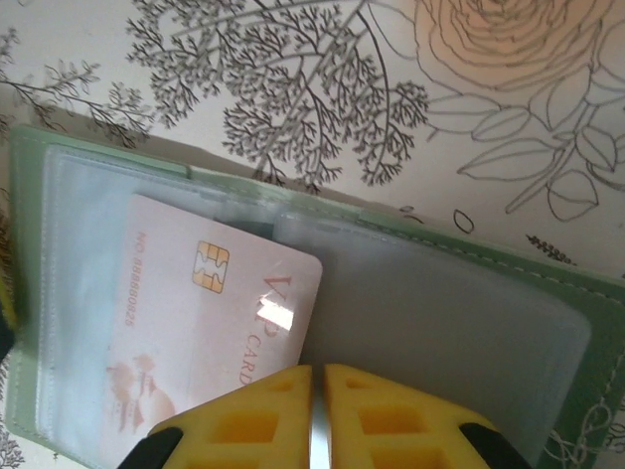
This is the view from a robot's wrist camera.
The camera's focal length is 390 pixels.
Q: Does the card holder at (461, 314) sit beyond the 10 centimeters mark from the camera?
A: No.
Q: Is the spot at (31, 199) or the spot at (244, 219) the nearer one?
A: The spot at (244, 219).
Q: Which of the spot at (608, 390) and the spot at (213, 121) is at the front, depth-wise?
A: The spot at (608, 390).
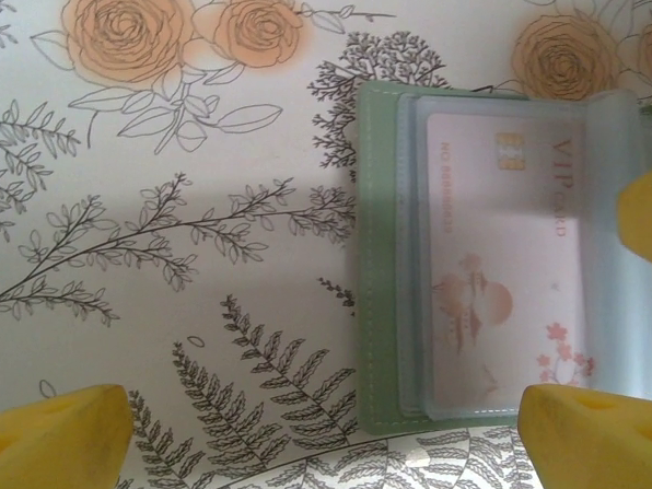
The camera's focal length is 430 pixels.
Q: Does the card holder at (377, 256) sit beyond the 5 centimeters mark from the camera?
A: Yes.
